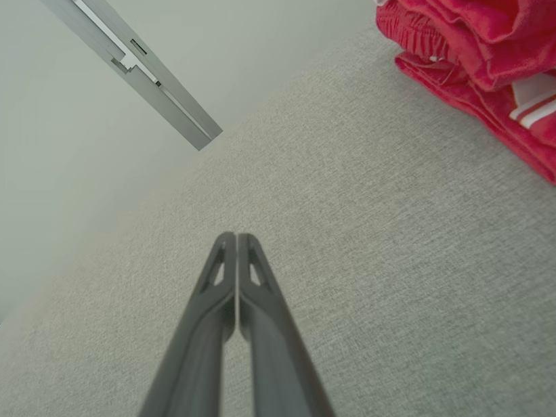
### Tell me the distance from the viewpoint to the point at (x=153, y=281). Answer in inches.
The camera is 11.8 in from the point at (x=153, y=281).

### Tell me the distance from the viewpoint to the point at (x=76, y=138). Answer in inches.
The camera is 26.8 in from the point at (x=76, y=138).

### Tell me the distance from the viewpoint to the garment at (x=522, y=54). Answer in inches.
The camera is 6.3 in from the garment at (x=522, y=54).

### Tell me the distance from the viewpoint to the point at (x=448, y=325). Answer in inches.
The camera is 6.4 in from the point at (x=448, y=325).

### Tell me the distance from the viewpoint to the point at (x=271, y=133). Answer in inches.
The camera is 13.6 in from the point at (x=271, y=133).

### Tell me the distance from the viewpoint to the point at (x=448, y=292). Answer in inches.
The camera is 6.7 in from the point at (x=448, y=292).

